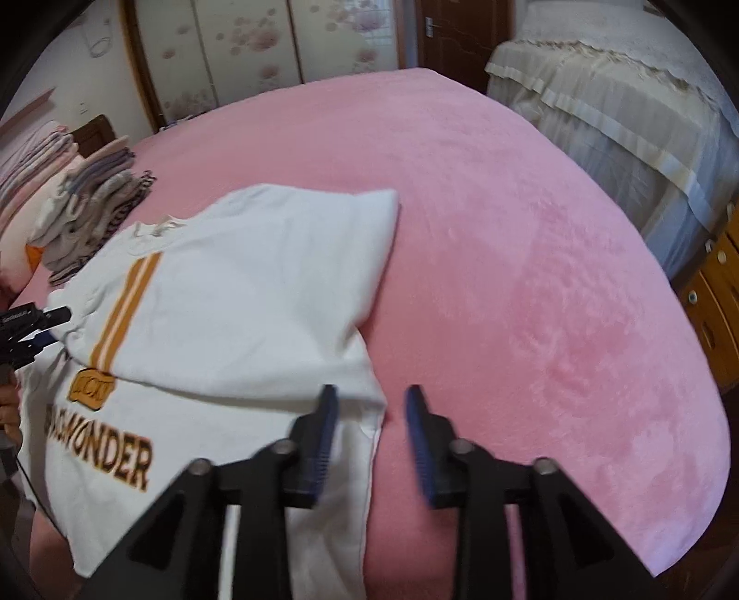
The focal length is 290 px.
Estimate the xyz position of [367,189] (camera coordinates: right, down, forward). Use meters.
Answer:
(-0.004, -0.128, 0.256)

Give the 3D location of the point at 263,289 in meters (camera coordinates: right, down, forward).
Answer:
(-0.077, -0.022, 0.192)

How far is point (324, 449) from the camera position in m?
0.084

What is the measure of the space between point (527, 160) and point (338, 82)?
980 mm

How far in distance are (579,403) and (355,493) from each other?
0.434 feet

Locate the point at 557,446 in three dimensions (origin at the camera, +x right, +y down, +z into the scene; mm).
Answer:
(99, 67, 115)

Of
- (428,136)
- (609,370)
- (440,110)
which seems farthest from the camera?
(440,110)

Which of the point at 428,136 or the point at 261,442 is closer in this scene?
the point at 261,442

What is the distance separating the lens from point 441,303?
173 mm

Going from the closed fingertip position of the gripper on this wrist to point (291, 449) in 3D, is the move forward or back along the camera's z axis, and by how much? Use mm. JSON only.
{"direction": "back", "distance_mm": 53}

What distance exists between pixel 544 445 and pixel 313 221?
232 mm

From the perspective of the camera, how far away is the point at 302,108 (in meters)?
0.564

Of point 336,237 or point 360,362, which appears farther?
point 336,237

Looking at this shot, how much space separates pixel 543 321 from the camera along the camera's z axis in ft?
0.515

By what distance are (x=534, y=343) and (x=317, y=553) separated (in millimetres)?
166

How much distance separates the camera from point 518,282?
0.579 ft

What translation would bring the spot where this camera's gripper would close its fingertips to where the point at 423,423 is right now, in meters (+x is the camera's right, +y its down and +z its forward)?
(0.017, 0.000, -0.036)

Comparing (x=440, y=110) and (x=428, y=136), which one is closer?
(x=428, y=136)

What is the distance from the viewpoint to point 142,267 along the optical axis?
0.235 meters

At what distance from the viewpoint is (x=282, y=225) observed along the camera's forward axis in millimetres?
232

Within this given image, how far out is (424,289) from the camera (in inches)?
7.12

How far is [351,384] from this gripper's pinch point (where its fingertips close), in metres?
0.018

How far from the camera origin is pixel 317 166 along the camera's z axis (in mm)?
304

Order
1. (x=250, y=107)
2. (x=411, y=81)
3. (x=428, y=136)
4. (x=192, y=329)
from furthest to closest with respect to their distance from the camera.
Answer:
(x=250, y=107)
(x=411, y=81)
(x=428, y=136)
(x=192, y=329)

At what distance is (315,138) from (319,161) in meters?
0.109

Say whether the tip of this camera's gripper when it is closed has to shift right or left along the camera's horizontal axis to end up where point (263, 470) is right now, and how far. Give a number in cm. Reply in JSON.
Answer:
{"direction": "left", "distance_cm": 3.2}

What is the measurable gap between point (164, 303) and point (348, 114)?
18.89 inches
